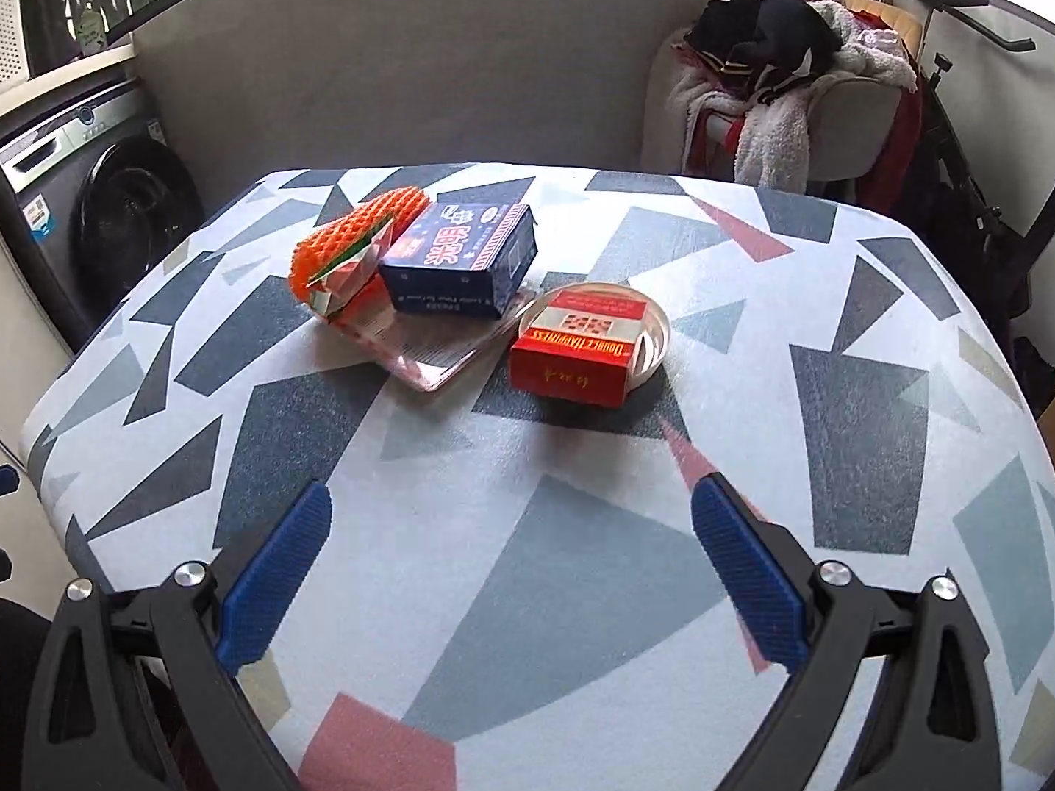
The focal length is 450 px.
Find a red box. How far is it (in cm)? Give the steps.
Location: (576, 353)
Edge pixels: (522, 335), (634, 354)
Span in pixels = √((634 - 522)² + (354 - 335)²) = 114 px
Physical span ≈ 5.5 cm
Depth = focal length × physical span / span in pixels = 450 × 5.5 / 114 = 21.7 cm
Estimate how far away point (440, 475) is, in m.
0.222
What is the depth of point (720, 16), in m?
0.750
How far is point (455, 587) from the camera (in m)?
0.178
